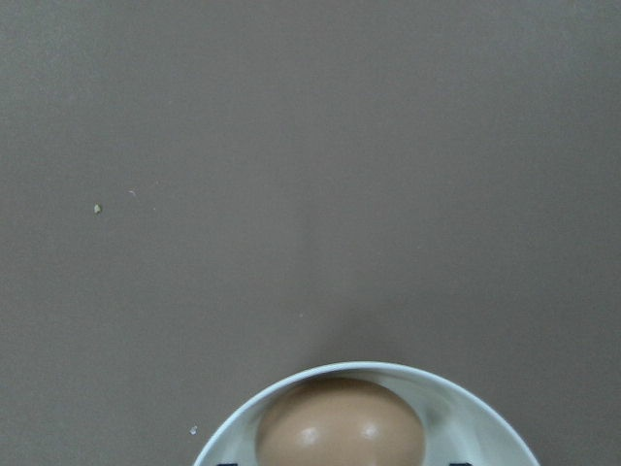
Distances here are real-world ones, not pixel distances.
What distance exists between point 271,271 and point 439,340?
75 mm

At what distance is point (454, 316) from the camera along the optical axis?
0.615 ft

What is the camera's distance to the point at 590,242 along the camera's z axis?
0.19m

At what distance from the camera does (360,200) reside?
7.60 inches

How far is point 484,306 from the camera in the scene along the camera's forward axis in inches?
7.39

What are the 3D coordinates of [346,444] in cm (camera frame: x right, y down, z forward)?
(1.2, 6.7, 14.5)

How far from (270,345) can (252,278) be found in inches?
1.13

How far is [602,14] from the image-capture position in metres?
0.20

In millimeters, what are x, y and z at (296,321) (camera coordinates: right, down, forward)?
(-6, 36, 189)

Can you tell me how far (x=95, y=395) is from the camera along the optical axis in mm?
188

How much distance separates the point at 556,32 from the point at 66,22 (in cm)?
22.0

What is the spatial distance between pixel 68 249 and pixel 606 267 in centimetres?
22.8

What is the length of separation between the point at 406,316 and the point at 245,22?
0.15 m

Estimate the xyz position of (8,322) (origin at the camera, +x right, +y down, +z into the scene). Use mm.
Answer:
(-129, 37, 192)

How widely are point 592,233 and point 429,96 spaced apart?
0.295 ft

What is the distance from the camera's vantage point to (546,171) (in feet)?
0.63

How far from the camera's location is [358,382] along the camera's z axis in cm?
15.7

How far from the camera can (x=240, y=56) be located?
20.0 cm
